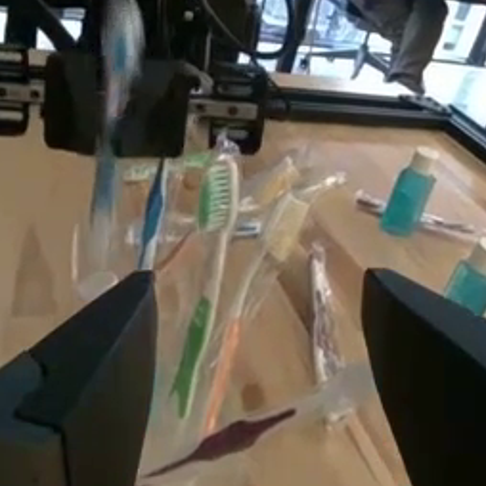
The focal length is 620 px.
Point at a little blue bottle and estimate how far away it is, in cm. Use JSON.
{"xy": [414, 184], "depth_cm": 59.5}
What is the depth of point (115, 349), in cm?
7.4
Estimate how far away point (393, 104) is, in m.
0.928
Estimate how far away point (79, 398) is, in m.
0.062
